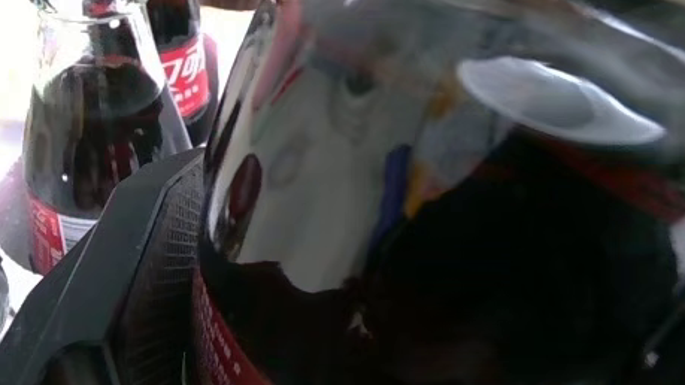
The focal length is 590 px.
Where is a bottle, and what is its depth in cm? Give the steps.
Pixel: (102, 117)
Endpoints: (31, 96), (170, 95)
Size in the image = √((170 − 31)² + (96 − 95)²) = 139 px
Real size ≈ 3.8 cm
Depth = focal length × real size / size in the image = 590 × 3.8 / 139 = 16.1 cm
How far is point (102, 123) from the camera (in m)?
0.17
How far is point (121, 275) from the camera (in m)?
0.06
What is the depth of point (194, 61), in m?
0.26
